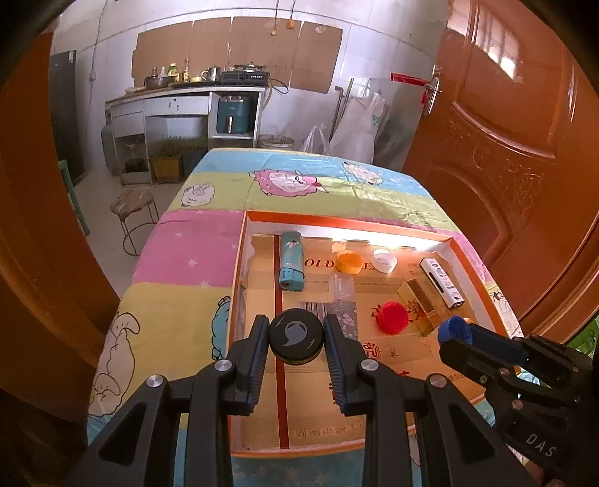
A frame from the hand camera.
### camera to the stool at x=133, y=202 distance pls
Close to 87.4 centimetres.

### camera to the teal lighter at x=291, y=265 distance pls
Close to 21.7 centimetres.

### camera to the black round cap at x=296, y=334 distance pls
Close to 11.3 centimetres.

### camera to the red cap at x=391, y=317 distance pls
Close to 19.3 centimetres.

### camera to the orange-rimmed cardboard tray at x=236, y=284 distance pls
Close to 18.2 centimetres.

### camera to the cartoon-print cloth at x=179, y=262 distance pls
Close to 21.7 centimetres.

